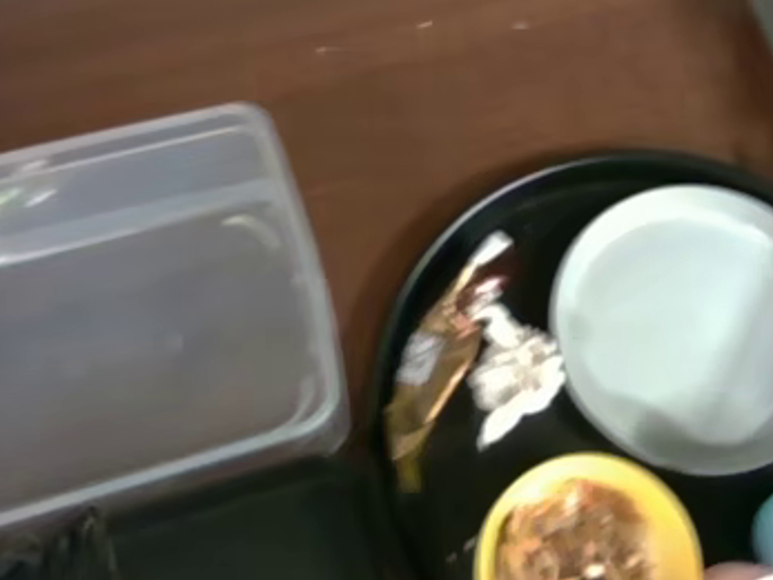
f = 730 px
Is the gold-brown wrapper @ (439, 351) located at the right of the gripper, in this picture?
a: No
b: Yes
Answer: a: No
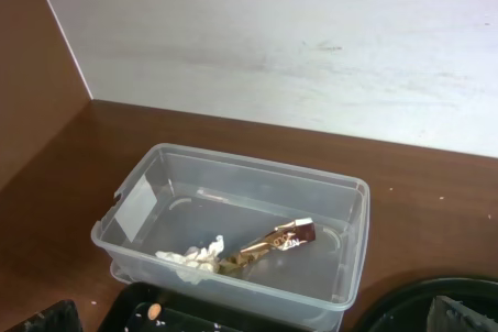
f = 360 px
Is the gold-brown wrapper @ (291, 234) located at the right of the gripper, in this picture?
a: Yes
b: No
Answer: a: Yes
